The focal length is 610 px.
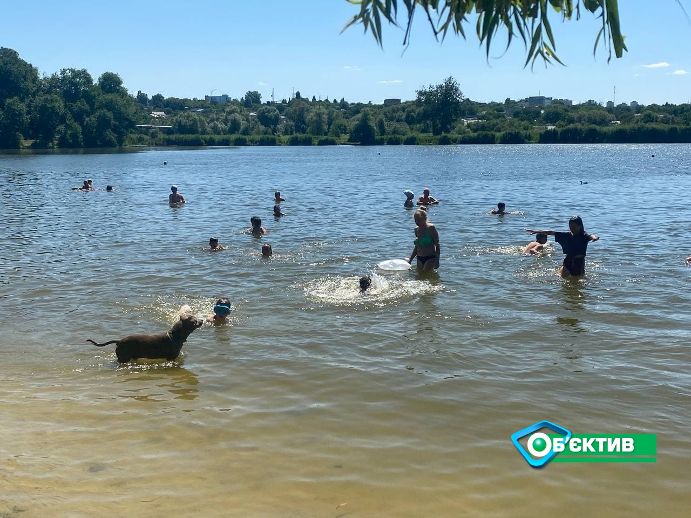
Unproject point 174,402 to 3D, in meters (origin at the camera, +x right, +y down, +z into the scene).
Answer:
(-1.96, 1.64, 6.95)

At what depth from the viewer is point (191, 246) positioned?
1688cm

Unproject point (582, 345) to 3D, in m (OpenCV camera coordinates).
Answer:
(3.37, 1.24, 8.64)

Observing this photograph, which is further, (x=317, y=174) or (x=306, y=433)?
(x=317, y=174)

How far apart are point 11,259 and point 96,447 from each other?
11.5m

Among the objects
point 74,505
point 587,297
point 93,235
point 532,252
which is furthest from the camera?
point 93,235

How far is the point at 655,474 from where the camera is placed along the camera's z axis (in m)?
5.33

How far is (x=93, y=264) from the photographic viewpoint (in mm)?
14797

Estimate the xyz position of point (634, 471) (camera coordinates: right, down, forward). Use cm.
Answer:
(257, 189, 539)

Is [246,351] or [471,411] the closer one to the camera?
[471,411]

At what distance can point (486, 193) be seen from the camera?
31500mm

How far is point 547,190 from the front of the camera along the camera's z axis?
32906mm

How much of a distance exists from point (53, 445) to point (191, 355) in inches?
113

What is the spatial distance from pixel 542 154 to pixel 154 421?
72.1 m

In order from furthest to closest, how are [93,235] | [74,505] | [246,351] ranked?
[93,235] > [246,351] > [74,505]

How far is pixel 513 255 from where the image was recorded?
1517cm

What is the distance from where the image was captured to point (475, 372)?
7676 millimetres

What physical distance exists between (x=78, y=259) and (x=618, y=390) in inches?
512

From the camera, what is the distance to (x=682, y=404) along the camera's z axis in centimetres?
664

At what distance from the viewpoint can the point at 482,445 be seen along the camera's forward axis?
5824 mm

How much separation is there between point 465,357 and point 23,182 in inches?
1505

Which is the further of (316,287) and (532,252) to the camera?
(532,252)

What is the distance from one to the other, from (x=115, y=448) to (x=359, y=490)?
2438 mm
